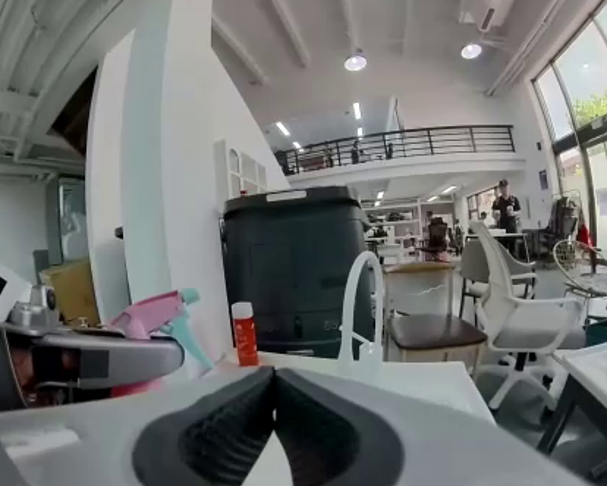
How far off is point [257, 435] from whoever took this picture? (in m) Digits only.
0.078
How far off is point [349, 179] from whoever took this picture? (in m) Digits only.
5.576
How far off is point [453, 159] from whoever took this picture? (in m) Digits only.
4.948
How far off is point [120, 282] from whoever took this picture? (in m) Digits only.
1.100
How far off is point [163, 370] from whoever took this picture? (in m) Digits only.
0.123
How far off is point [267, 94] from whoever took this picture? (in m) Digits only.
5.269
